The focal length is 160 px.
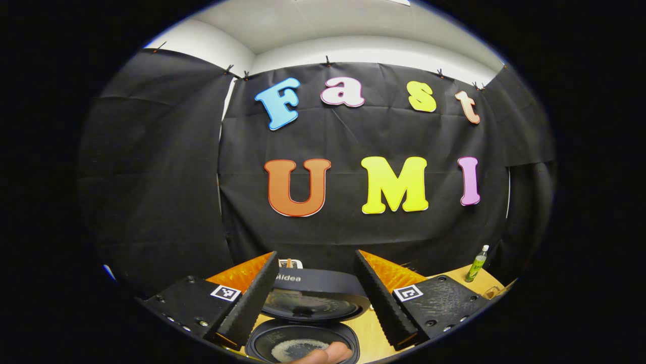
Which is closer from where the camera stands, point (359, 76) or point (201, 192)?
point (201, 192)

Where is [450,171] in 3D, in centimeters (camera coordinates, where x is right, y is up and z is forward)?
(68.6, 8.0, 65.6)

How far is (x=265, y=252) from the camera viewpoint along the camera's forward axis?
731 mm

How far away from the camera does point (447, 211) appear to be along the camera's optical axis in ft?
2.135

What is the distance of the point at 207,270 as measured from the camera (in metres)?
0.564

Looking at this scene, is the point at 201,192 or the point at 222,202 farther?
the point at 222,202

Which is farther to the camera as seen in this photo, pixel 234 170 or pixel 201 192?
pixel 234 170

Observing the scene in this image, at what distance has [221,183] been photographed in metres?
0.728

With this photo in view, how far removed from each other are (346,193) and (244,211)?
51.6 centimetres

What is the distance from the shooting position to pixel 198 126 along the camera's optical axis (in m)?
0.579

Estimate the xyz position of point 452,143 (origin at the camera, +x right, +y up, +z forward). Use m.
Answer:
(0.722, 0.258, 0.645)

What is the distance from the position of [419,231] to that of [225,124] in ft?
4.089

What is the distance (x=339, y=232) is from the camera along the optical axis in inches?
28.68

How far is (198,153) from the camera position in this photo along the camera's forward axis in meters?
0.600

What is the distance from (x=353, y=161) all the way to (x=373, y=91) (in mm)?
457

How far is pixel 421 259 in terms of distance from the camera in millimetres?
677

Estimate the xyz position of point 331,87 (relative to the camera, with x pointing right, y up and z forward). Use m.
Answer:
(0.047, 0.597, 0.725)

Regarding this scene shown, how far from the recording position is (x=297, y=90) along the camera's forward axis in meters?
0.742

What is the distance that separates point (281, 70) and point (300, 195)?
34.42 inches

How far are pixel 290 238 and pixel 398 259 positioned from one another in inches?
22.74

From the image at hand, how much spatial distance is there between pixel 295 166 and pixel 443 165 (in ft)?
2.544
